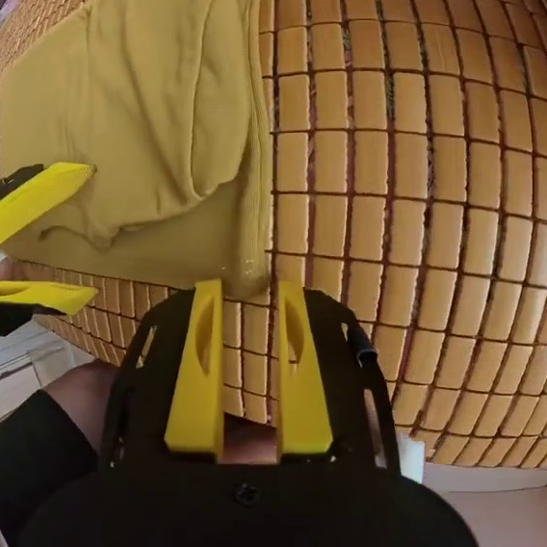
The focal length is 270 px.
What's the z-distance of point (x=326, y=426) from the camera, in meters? 0.062 meters.
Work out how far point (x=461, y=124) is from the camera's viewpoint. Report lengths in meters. 0.135 meters.
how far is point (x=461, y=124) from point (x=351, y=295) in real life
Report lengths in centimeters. 13.8 centimeters.
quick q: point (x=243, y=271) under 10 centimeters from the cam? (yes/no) No.
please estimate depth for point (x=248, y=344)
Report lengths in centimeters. 22.0 centimeters.
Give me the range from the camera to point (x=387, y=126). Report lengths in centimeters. 15.2 centimeters.
